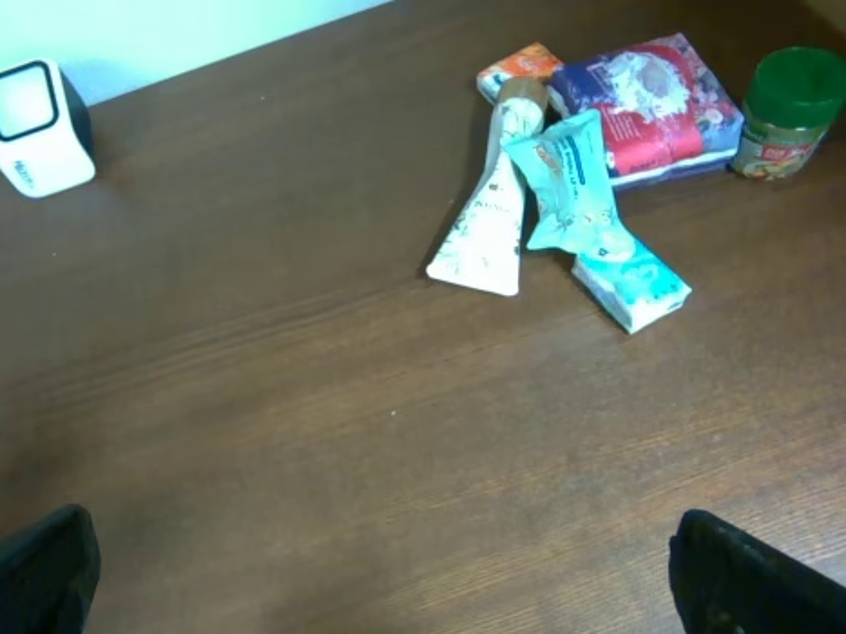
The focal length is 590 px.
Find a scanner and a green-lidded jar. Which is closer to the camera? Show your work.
Scanner: pixel (38, 133), depth ~ 62.0 cm
Green-lidded jar: pixel (785, 111), depth ~ 44.7 cm
Comparison: 44.7 < 62.0
Closer: green-lidded jar
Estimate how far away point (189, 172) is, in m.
0.644
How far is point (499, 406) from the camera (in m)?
0.450
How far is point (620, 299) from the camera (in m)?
0.451
